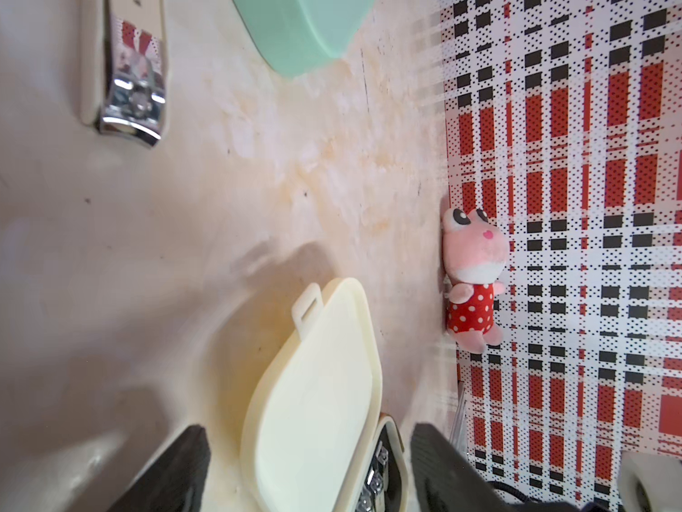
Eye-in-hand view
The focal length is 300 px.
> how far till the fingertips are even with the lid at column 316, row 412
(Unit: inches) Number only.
1.5
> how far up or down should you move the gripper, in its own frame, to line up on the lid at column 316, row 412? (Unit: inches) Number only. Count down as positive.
1.3
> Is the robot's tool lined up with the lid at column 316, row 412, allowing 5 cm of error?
yes
